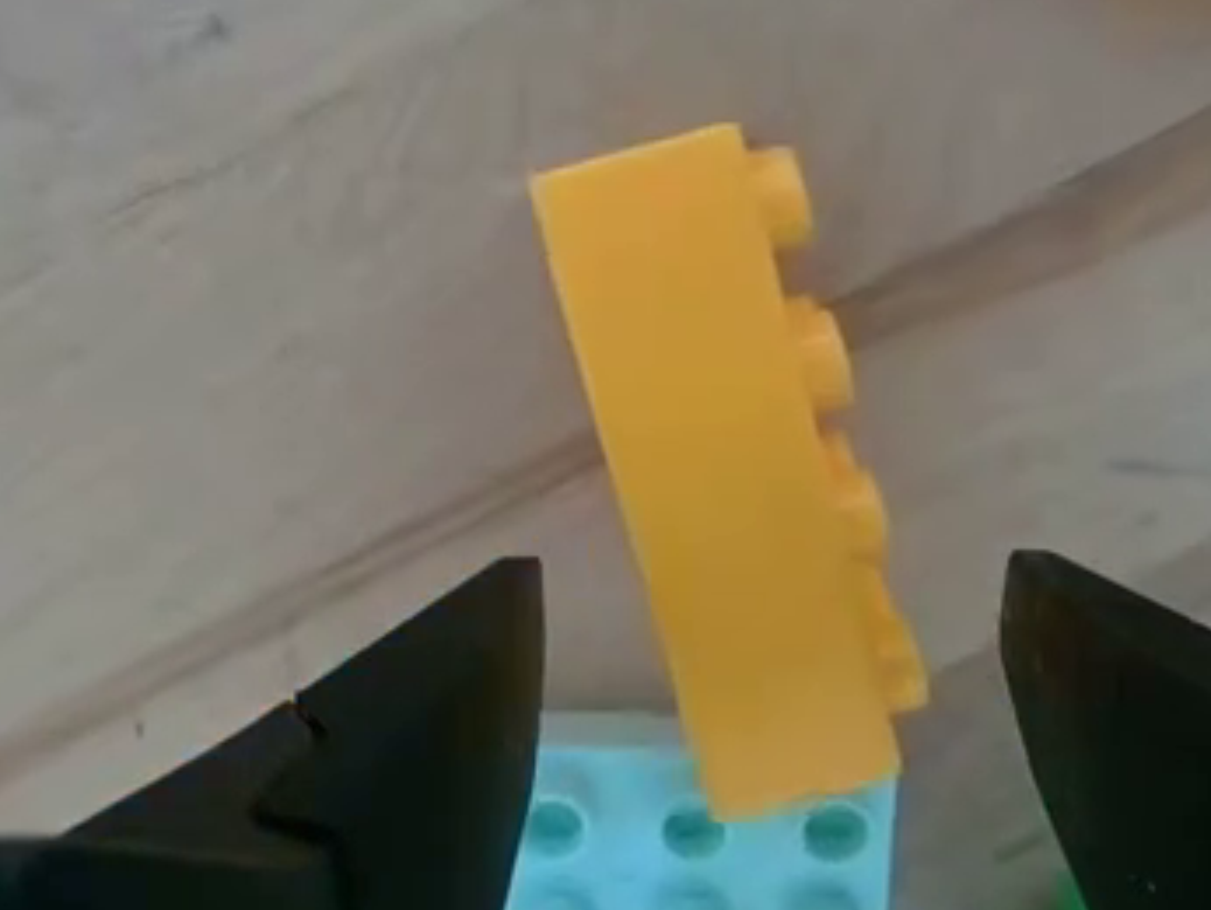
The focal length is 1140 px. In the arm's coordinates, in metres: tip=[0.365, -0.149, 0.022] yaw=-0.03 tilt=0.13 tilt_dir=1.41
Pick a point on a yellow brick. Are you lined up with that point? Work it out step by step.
Yellow brick: at (726, 467)
Where the gripper would land: (764, 590)
Offset right in the image ~ -0.004 m
Offset up in the image ~ 0.013 m
Image right, in the arm's axes = (cos(yaw), sin(yaw)) = (cos(-0.03), sin(-0.03)) = (1.000, -0.030)
Image up, in the arm's axes = (-sin(yaw), cos(yaw)) = (0.030, 1.000)
Move = offset right * image right + offset up * image up = -0.004 * (1.000, -0.030) + 0.013 * (0.030, 1.000) = (-0.004, 0.013) m
Goal = tip + move = (0.365, -0.149) + (-0.004, 0.013) = (0.361, -0.136) m
Distance to move = sqrt((-0.004)**2 + 0.013**2) = 0.014 m
Lined up (within 0.02 m)? 0.014 < 0.02, so yes
